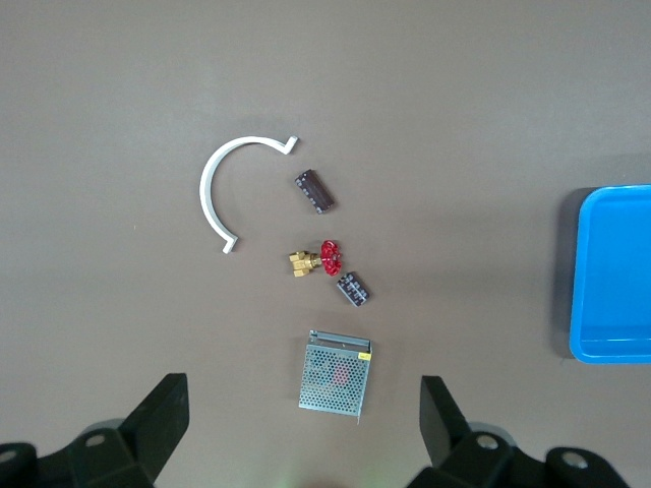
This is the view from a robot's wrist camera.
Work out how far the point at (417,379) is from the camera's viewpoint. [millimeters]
Maybe 639 mm.
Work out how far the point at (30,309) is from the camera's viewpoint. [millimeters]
Maybe 652 mm.
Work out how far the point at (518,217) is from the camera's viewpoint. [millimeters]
Maybe 580 mm.
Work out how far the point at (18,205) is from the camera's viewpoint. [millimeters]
Maybe 617 mm.
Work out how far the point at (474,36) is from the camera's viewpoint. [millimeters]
Maybe 535 mm.
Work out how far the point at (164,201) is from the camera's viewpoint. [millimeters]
Maybe 604 mm.
